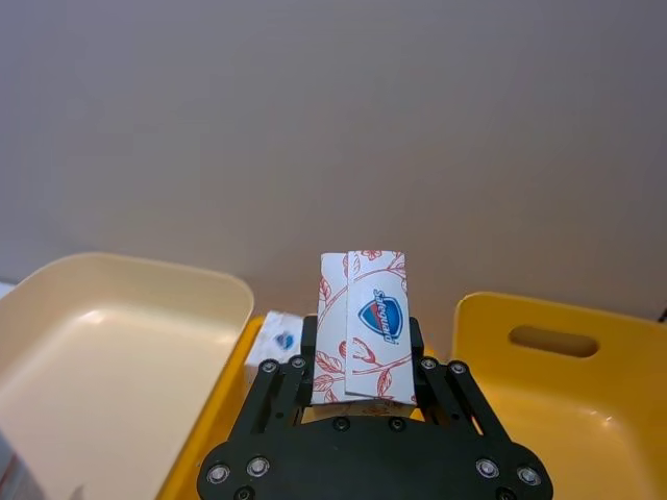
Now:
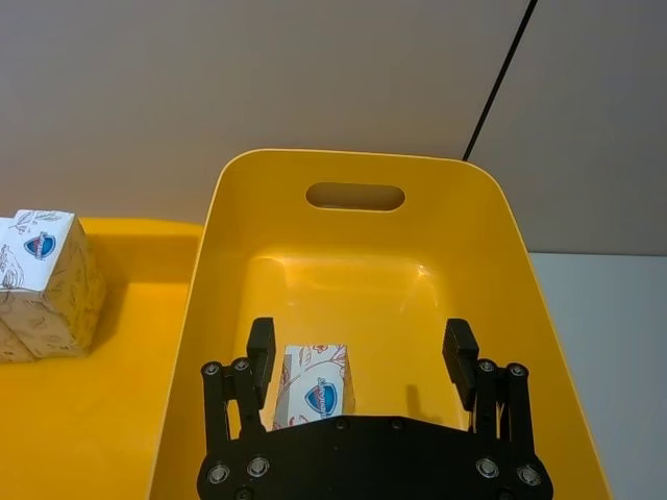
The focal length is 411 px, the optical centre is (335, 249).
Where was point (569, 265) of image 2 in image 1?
out of view
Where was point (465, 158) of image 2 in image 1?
[661, 321]
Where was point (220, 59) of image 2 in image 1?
[477, 230]
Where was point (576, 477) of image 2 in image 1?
out of view
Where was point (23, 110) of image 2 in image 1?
[323, 248]
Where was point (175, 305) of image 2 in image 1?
hidden
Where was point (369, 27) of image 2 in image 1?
[596, 218]
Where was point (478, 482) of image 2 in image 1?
on the gripper
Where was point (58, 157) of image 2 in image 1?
hidden
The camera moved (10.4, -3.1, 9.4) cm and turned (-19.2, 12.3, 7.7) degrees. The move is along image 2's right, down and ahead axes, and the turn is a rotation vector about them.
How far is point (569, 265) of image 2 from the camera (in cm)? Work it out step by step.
Same point in image 1: out of view, so can't triangulate
Depth by eye: about 39.9 cm
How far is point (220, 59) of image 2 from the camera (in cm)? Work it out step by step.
Same point in image 1: (477, 230)
Lens distortion: small
Corrected for the turn = (477, 230) rotated by (19.2, -12.3, -7.7) degrees = (377, 75)
Shift in x = 377 - 220 = 157 px
Pixels from centre = 377 - 335 = 42 px
Depth = (focal length * move right - pixels from centre * move ahead) / shift = (411 * 10.4 - 42 * 9.4) / 157 = (4274.4 - 394.8) / 157 = 3879.6 / 157 = 24.7 cm
